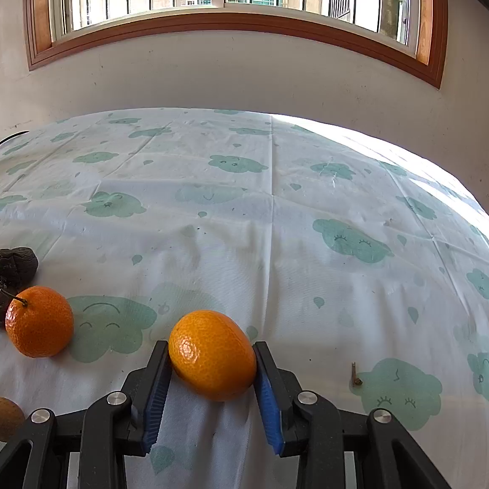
Which side of the stemmed mandarin @ (39, 322), left or right as the camera sees it, would you poke so that it slides closer to the smaller orange fruit @ (212, 355)?
left

In the camera view, does sliding the stemmed mandarin @ (39, 322) away from the smaller orange fruit @ (212, 355) mean moving it left or right?
left

